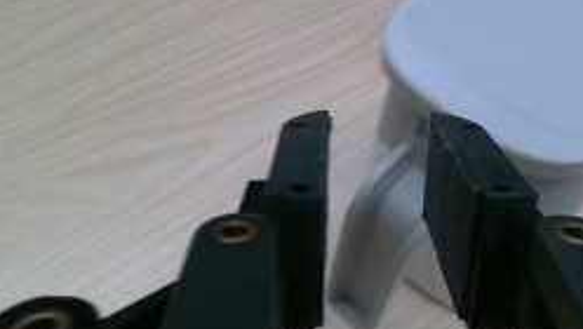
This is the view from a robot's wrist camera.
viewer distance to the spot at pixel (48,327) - 66 mm
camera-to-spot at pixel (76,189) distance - 246 mm
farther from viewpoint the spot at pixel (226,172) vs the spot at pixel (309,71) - The spot at pixel (309,71)
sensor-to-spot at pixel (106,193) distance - 244 mm
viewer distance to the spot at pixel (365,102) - 280 mm
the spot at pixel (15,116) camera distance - 272 mm
